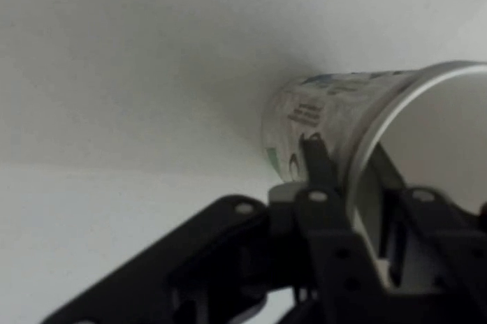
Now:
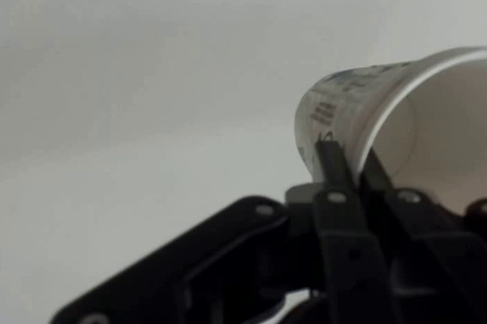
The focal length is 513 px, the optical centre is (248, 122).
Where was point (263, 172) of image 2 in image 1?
hidden
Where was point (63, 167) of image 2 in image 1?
out of view
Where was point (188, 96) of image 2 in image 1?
[93, 99]
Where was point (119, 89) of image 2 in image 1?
out of view
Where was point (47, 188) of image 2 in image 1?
out of view
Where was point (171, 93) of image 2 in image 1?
[67, 83]
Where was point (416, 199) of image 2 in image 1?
on the gripper
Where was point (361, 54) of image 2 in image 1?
hidden
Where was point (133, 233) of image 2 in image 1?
out of view
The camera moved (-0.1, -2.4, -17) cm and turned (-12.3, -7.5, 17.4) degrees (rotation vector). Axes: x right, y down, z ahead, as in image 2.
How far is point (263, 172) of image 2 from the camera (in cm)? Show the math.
Match in image 1: hidden, so can't triangulate
Depth ≈ 45.1 cm
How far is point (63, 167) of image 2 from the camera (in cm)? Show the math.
Match in image 1: out of view, so can't triangulate
Depth ≈ 41.3 cm
